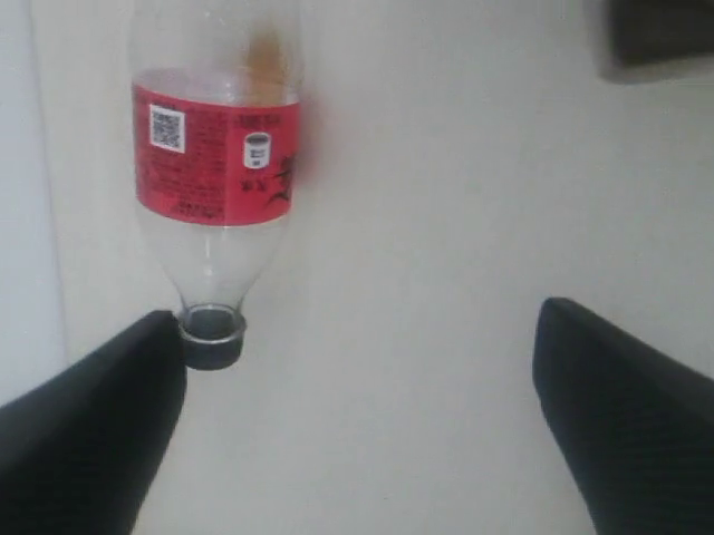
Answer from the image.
Between the surface at (386,282) and the surface at (523,223), how far is it? 7 cm
the surface at (407,332) further than 12 cm from cam yes
Compute the depth of the surface at (386,282) in camera coordinates. 25 cm
Camera-to-surface at (523,223) range? 21 cm
Distance between the surface at (344,466) and the surface at (617,105) please 21 cm
Which one is deeper in the image, the surface at (344,466) or the surface at (617,105)? the surface at (344,466)
